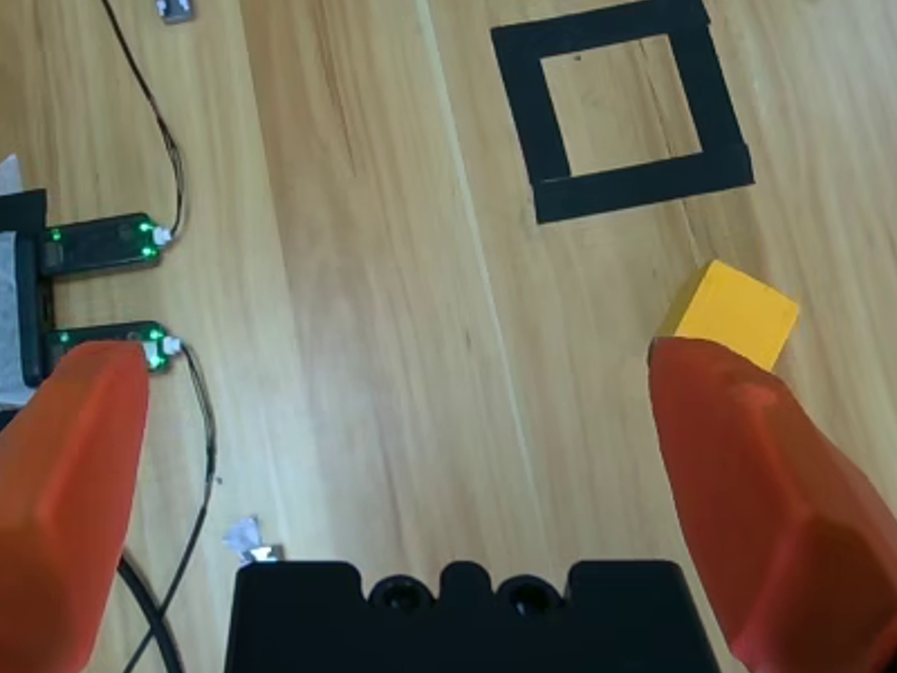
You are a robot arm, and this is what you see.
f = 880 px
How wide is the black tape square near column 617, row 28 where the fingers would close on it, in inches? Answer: 4.0 in.
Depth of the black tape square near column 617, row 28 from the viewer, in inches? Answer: 16.7 in.
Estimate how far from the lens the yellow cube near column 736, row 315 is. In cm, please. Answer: 35.5 cm.
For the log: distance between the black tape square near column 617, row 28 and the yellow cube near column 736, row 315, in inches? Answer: 6.2 in.
